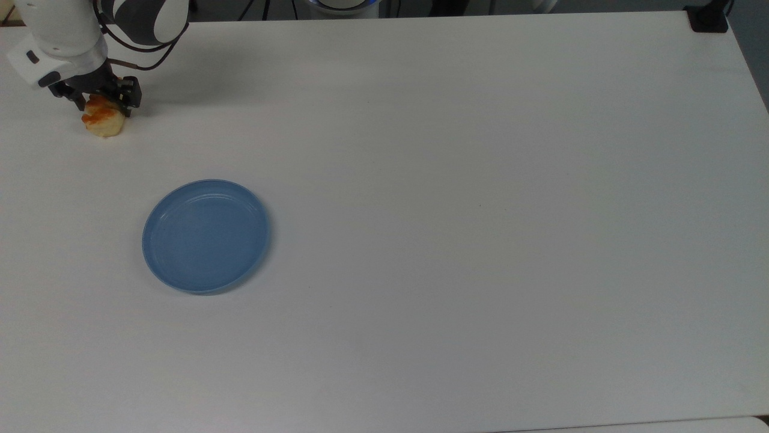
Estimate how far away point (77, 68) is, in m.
0.78
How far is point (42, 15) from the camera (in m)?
0.67
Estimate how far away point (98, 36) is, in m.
0.77
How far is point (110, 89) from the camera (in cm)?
89.1
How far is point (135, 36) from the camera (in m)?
0.73
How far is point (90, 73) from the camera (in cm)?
81.7
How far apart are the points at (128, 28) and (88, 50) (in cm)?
8.8
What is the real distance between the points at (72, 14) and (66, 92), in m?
0.27
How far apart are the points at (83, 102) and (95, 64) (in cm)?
19.7
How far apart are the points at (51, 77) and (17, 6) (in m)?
0.12
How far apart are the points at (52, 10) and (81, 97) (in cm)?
30.6
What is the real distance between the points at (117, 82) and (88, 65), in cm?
9.7
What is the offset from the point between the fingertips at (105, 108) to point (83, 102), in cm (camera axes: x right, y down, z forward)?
-3.3, -0.8, -1.2
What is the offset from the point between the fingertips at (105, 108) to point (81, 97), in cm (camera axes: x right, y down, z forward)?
-3.1, -1.6, -2.3
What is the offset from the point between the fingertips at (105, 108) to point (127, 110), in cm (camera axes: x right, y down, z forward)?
4.6, 0.7, -1.4
